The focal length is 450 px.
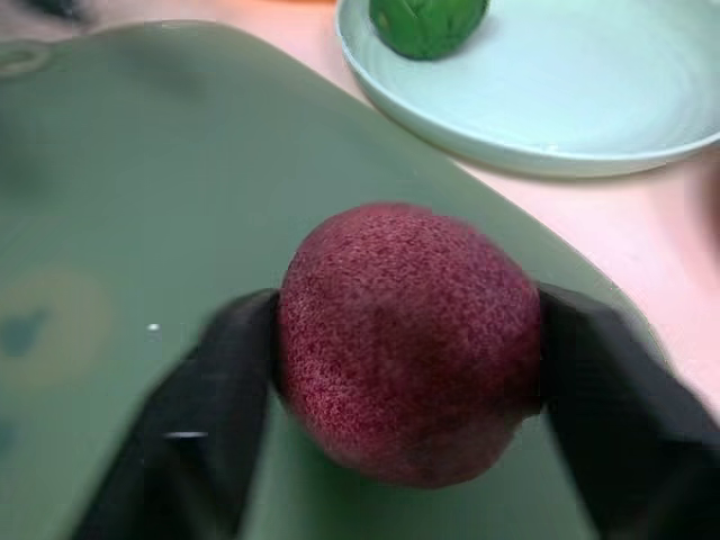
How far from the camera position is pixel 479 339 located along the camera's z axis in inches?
3.00

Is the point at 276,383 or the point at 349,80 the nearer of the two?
the point at 276,383

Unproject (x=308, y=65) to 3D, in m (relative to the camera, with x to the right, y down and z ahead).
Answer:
(-0.024, -0.106, 0.231)

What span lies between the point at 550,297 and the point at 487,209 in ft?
0.309

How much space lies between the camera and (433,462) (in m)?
0.078

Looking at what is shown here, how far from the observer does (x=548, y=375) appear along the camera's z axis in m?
0.083

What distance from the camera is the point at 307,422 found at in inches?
3.33

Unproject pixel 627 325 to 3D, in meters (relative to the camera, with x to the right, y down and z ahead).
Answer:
(0.045, 0.009, 0.073)

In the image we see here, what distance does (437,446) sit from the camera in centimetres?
7.7

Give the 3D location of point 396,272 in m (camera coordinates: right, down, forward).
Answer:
(0.008, 0.001, 0.080)

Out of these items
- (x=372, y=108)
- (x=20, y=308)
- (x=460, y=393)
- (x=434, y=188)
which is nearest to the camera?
(x=460, y=393)

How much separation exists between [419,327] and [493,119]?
0.159 meters

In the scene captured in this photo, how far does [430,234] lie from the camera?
0.086 m

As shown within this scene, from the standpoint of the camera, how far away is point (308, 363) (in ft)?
0.268

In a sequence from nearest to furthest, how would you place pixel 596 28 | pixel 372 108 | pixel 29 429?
1. pixel 29 429
2. pixel 372 108
3. pixel 596 28

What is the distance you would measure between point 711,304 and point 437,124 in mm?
119

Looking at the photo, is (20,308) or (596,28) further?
(596,28)

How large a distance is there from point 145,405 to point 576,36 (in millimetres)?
282

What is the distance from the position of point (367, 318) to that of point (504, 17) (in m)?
0.251

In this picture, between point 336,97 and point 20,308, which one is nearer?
point 20,308

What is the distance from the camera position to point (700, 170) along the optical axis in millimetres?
191

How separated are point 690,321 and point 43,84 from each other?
29.0 cm

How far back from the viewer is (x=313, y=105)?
20.7 centimetres
